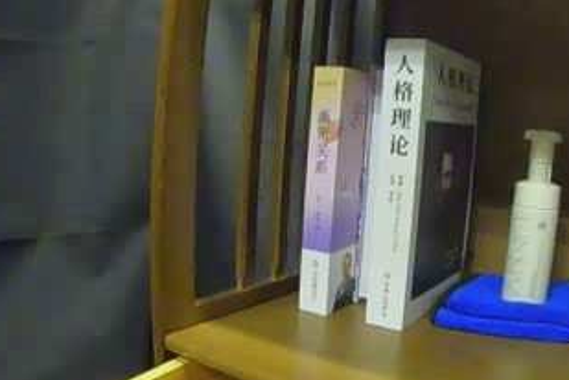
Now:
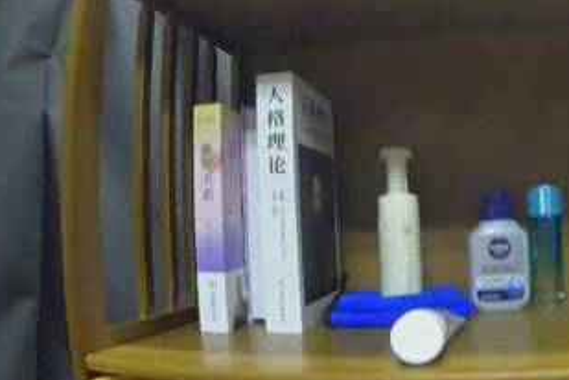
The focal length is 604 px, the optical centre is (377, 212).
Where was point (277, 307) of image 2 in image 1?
[379, 299]
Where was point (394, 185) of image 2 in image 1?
[536, 172]
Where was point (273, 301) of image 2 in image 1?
[377, 292]
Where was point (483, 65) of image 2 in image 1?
out of view
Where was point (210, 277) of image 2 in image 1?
[314, 255]
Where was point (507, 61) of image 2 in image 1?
out of view
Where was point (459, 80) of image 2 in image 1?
out of view
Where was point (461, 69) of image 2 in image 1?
out of view
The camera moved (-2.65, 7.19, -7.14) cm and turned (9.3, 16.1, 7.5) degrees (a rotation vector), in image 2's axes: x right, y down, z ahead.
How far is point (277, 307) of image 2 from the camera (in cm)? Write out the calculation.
Same point in image 1: (379, 299)
Lens distortion: too large to triangulate
Depth ≈ 53.7 cm
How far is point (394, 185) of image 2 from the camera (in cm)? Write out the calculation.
Same point in image 1: (536, 172)
Lens distortion: too large to triangulate
Depth ≈ 62.7 cm
